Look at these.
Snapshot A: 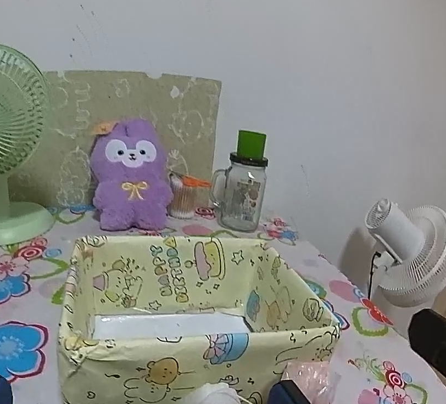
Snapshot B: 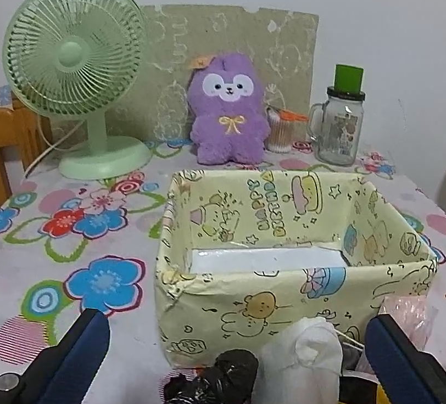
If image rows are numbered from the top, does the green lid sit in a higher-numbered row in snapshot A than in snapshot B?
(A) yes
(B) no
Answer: A
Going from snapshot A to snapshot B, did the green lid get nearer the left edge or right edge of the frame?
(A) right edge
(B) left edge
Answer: A
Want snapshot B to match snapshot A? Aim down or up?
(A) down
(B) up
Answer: B
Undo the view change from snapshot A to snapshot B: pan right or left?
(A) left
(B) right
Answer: B
